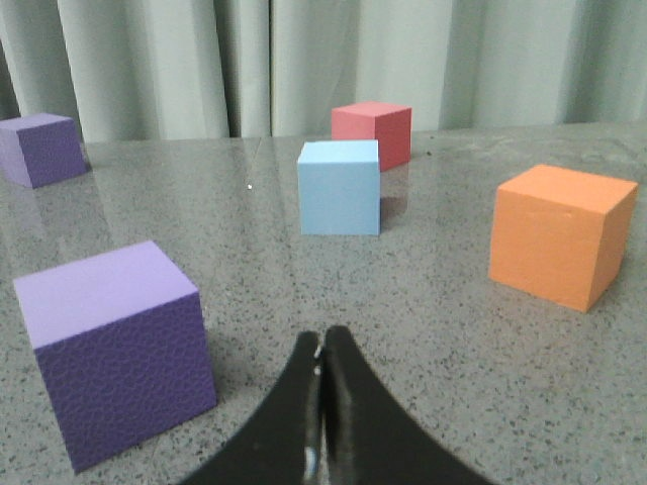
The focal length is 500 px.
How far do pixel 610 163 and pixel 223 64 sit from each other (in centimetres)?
48.4

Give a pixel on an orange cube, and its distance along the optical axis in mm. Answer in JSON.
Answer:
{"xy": [560, 231], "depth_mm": 276}

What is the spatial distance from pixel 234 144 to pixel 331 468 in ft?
1.901

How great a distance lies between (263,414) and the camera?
7.9 centimetres

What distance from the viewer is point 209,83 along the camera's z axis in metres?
0.658

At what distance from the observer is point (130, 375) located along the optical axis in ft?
0.649

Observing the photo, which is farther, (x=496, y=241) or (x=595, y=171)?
(x=595, y=171)

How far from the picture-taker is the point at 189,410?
0.721 ft

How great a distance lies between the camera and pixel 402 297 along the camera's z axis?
30.5 centimetres

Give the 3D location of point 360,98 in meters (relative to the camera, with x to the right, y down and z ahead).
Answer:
(0.057, -0.191, 0.717)

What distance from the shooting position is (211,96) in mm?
666

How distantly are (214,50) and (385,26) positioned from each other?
0.227 m

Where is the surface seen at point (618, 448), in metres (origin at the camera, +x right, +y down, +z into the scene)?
(0.119, 0.087, 0.200)

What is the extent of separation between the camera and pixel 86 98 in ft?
2.168

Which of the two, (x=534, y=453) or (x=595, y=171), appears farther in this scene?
(x=595, y=171)

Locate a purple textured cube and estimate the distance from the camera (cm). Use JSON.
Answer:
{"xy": [116, 350], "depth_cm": 19.0}

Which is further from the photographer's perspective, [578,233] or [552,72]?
[552,72]

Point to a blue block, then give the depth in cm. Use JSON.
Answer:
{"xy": [340, 187], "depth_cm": 37.4}

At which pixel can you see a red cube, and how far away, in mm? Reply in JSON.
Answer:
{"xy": [372, 130], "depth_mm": 506}

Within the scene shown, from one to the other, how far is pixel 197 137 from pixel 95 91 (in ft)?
0.460

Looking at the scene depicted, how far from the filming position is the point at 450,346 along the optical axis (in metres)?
0.261
